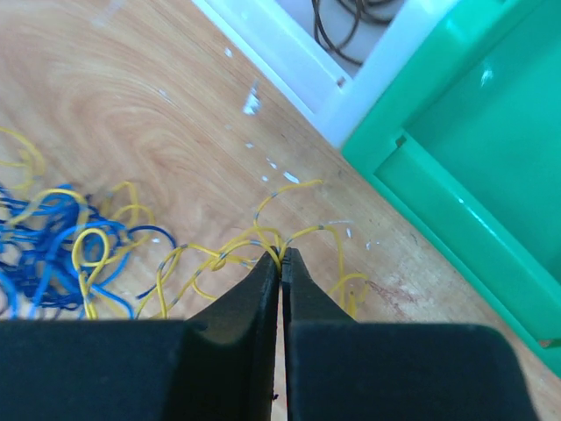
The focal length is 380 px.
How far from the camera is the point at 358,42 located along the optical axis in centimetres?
17.2

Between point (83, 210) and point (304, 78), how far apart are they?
0.136 m

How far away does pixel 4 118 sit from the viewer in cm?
21.7

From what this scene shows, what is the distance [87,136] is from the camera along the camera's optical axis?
20.7 cm

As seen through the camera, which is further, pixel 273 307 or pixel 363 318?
pixel 363 318

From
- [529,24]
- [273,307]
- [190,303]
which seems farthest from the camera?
[190,303]

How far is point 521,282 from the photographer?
0.126 meters

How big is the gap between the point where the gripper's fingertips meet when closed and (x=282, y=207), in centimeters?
4.2

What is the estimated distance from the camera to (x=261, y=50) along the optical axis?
149mm

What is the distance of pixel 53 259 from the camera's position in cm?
19.1

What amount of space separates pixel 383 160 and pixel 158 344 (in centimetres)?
11.6

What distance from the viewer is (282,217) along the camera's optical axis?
0.611 ft

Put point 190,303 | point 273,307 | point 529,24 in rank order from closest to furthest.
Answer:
1. point 273,307
2. point 529,24
3. point 190,303

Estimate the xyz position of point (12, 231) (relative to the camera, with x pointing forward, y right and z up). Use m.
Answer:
(0.204, -0.140, -0.011)

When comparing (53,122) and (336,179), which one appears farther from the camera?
(53,122)

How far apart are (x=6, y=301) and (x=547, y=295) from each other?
0.859 feet

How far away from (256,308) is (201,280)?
115 mm

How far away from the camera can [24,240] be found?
0.200m

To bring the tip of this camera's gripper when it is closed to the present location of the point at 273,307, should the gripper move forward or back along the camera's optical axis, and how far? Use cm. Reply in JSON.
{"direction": "back", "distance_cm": 6.2}

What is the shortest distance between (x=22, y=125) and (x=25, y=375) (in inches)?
8.96

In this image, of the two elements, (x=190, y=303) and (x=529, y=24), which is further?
(x=190, y=303)

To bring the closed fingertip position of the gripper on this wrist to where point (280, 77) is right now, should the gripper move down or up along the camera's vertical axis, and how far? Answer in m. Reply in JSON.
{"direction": "up", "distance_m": 0.071}

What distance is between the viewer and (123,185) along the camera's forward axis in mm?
203

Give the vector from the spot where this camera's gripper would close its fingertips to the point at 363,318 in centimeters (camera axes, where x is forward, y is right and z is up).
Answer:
(3.0, 3.9, -3.3)

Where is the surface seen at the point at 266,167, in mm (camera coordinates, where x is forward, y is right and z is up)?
(187, -6, 21)

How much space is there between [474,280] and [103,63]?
20.7 cm

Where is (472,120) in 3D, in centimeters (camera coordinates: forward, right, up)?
(16.4, 8.6, 4.0)
